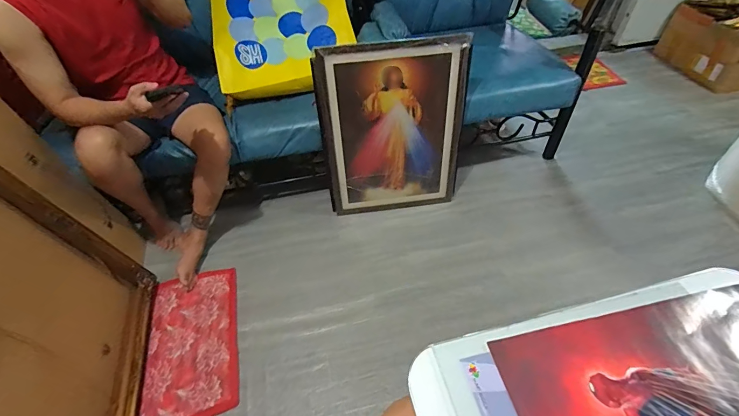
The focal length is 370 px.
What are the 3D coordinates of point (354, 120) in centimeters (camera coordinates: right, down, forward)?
(-5.2, -29.6, 124.6)

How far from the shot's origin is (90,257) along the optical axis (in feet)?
3.68

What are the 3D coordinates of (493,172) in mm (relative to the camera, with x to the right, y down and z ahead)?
(539, -156, 1600)

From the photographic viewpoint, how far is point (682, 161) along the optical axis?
1.60 metres

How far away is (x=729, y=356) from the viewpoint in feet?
1.41

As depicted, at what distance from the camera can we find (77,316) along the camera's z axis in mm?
1014

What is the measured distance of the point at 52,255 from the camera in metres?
1.01

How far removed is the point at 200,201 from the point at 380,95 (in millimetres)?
691

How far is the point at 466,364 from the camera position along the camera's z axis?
0.44 m

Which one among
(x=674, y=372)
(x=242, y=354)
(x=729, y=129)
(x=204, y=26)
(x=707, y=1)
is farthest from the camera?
(x=707, y=1)

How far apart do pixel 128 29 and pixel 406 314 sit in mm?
1224

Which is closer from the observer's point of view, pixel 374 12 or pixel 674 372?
pixel 674 372

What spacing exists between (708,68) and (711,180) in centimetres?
91.0

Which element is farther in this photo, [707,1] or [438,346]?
[707,1]

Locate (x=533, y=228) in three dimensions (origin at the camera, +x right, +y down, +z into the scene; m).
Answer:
(0.642, 0.081, 1.443)

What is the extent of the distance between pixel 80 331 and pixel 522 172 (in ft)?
5.39

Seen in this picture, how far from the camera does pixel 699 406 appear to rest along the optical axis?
39.7 centimetres

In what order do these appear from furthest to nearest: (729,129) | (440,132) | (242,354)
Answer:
(729,129) → (440,132) → (242,354)

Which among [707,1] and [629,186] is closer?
[629,186]

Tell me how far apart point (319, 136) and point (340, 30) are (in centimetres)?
39.4

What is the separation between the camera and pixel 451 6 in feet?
5.18

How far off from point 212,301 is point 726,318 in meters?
1.26

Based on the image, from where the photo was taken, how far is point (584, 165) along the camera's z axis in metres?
1.63
